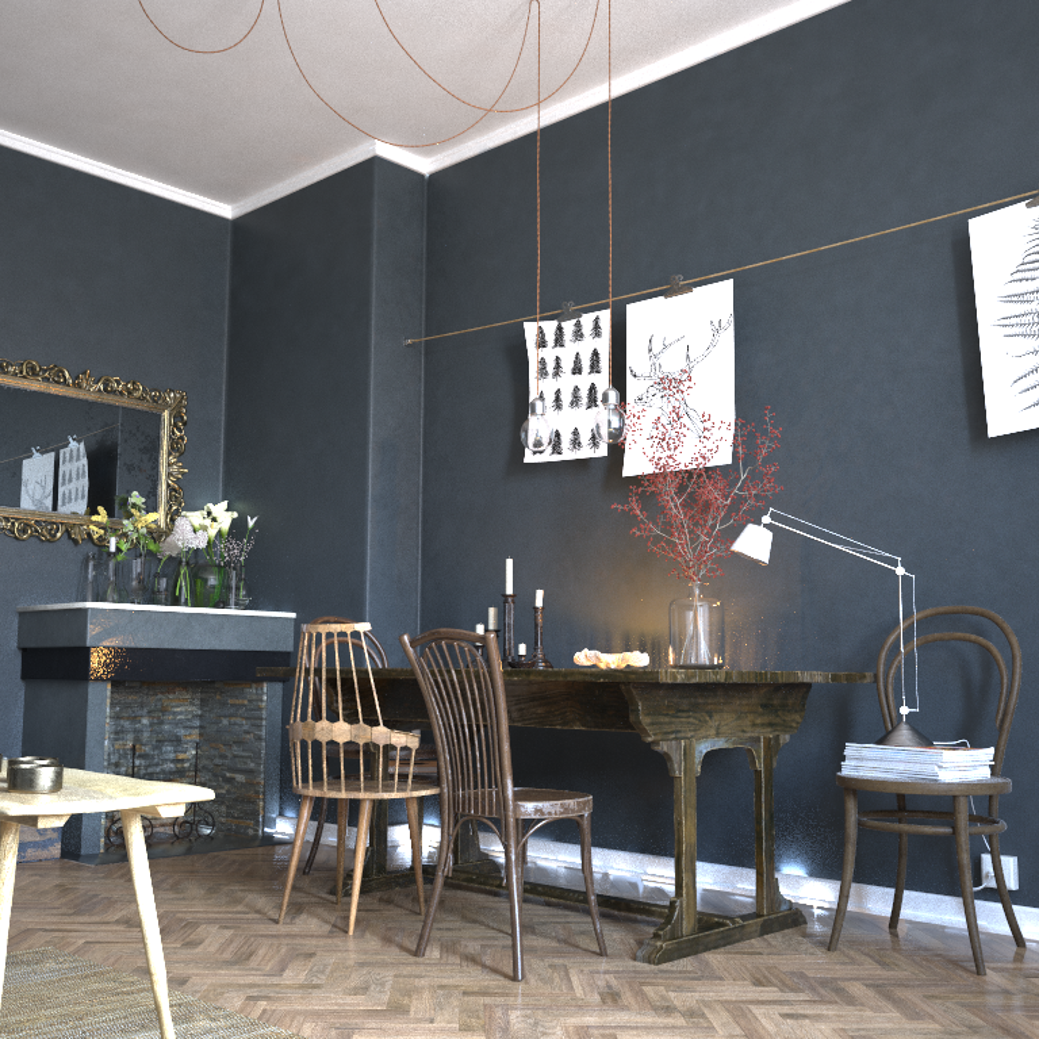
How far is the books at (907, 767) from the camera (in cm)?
322.6
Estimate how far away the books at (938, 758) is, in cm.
322.0
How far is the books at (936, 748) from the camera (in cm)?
322.4
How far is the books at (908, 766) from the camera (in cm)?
322.7
